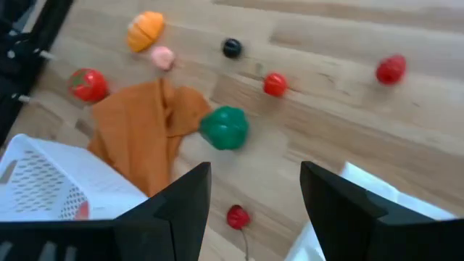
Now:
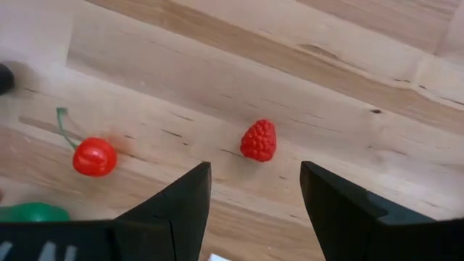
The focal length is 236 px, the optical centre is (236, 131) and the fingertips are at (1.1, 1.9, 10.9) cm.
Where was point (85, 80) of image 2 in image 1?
[276, 49]
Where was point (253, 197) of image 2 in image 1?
[385, 119]
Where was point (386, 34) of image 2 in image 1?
out of view
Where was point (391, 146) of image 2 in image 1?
out of view
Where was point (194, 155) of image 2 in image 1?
[338, 88]
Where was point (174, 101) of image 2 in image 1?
[326, 54]
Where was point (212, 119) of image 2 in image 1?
[352, 64]
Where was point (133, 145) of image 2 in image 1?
[297, 83]
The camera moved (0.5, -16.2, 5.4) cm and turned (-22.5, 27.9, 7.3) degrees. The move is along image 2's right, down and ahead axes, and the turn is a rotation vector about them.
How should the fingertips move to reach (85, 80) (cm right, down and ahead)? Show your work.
Same point in image 1: (276, 49)
Lens distortion: small
With the camera's turn undone = (276, 49) rotated by (22.5, -27.9, -7.3) degrees = (129, -88)
Parallax in y = -88 - 80 = -168 px
Pixels from centre = -88 - 131 = -219 px
Depth = (focal length * move down - pixels from centre * move ahead) / parallax = (236 * (-16.2) - (-219) * 5.4) / (-168) = (-3823.2 - (-1182.6)) / (-168) = -2640.6 / (-168) = 15.7 cm
Right of the camera ≈ -10.2 cm
Down from the camera ≈ -3.4 cm
Offset = (right, down, depth) - fingertips = (-10.2, -3.4, 15.7) - (1.1, 1.9, 10.9) = (-11.3, -5.3, 4.8) cm
Between the fingers? no
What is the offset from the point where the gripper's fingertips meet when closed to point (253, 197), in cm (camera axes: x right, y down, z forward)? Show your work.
Same point in image 1: (385, 119)
Lens distortion: small
With the camera's turn undone = (385, 119) rotated by (22.5, -27.9, -7.3) degrees = (252, 16)
Parallax in y = 16 - 197 = -181 px
Pixels from centre = 16 - 131 = -115 px
Depth = (focal length * move down - pixels from centre * move ahead) / parallax = (236 * (-16.2) - (-115) * 5.4) / (-181) = (-3823.2 - (-621)) / (-181) = -3202.2 / (-181) = 17.7 cm
Right of the camera = (x - centre x) * depth / focal length = (253 - 236) * 17.7 / 236 = 1.3 cm
Down from the camera = (y - centre y) * depth / focal length = (197 - 131) * 17.7 / 236 = 5.0 cm
Offset = (right, down, depth) - fingertips = (1.3, 5.0, 17.7) - (1.1, 1.9, 10.9) = (0.2, 3.1, 6.8) cm
Between the fingers? no
